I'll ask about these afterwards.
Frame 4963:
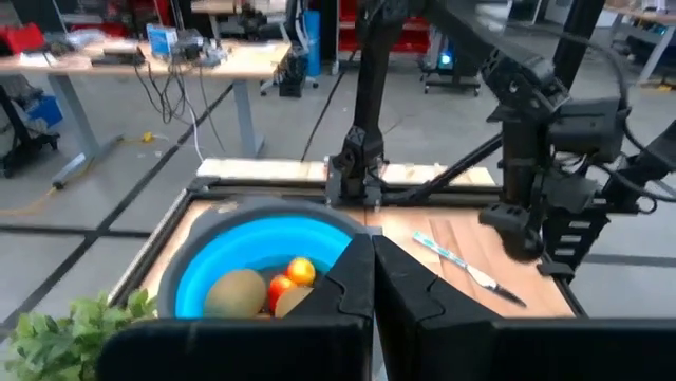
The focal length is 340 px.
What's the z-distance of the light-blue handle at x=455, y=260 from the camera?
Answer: 0.65 m
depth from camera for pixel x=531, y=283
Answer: 0.61 m
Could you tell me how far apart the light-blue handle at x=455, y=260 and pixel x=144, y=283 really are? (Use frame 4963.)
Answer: 0.56 m
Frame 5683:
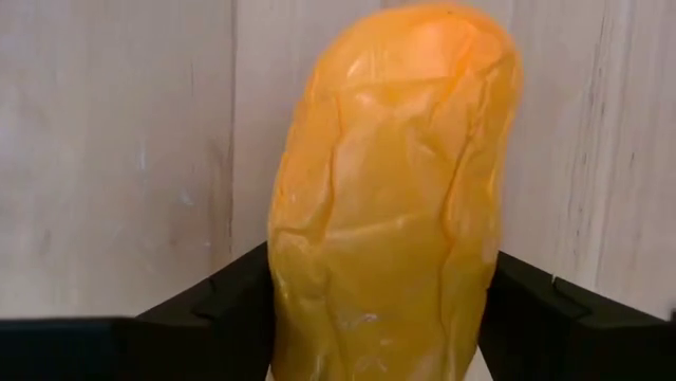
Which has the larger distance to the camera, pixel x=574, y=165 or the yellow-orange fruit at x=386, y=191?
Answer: pixel x=574, y=165
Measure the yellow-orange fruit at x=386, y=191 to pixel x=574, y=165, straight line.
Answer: 0.11 m
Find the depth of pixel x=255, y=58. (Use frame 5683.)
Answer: 0.11 m
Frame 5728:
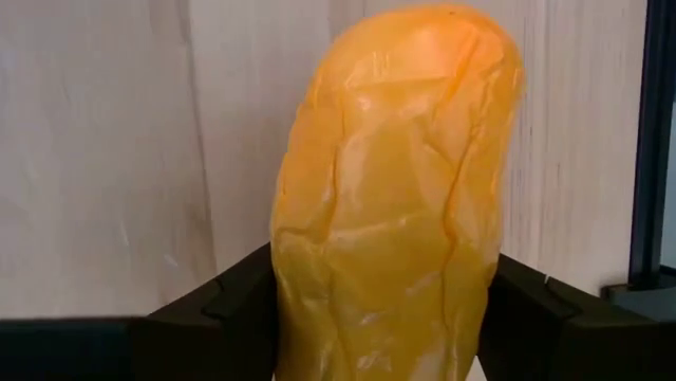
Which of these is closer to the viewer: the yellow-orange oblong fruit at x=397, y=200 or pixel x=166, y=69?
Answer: the yellow-orange oblong fruit at x=397, y=200
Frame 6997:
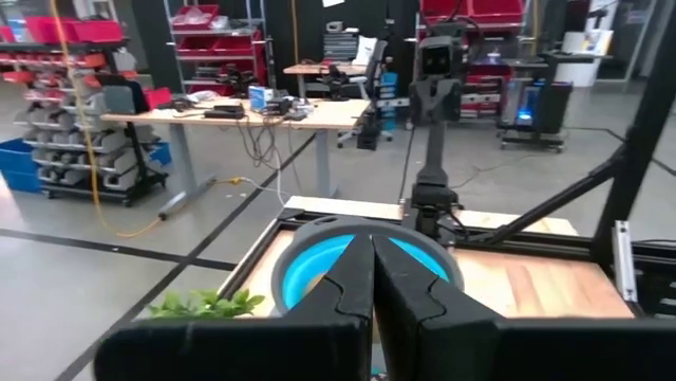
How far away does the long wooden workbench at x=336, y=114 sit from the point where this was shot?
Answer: 2.30 m
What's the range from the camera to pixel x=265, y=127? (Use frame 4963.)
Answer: 3.11 m
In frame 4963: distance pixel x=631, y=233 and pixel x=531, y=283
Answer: 1.98 m
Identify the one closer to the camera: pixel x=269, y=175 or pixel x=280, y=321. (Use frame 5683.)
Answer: pixel x=280, y=321
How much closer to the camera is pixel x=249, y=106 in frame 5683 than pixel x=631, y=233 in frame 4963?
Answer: 1.91 m
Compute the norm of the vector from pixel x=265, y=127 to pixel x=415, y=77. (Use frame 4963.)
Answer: 2.26 m
